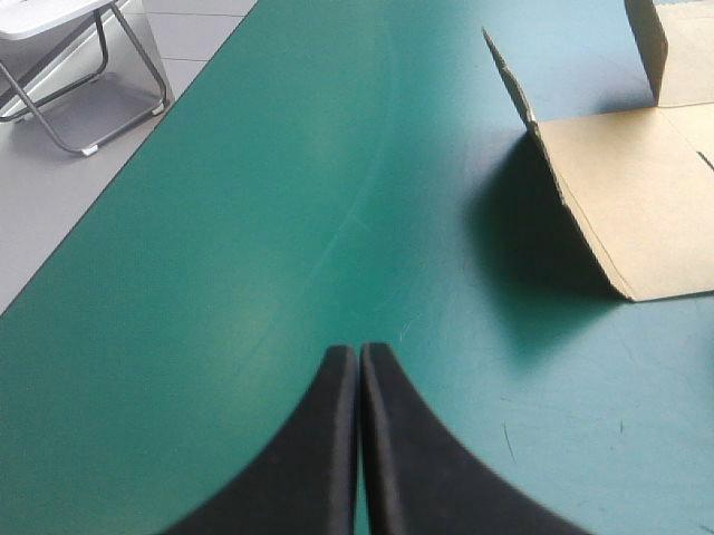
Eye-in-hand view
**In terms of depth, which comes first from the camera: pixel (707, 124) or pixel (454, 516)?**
Pixel (454, 516)

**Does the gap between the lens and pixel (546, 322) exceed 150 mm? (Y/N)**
Y

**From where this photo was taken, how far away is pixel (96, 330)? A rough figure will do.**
310 mm

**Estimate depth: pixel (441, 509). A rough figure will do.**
62 mm

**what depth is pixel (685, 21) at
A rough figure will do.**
513 mm

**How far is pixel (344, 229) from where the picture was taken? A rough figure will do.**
354 mm

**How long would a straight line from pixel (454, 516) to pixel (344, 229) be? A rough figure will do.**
297 mm

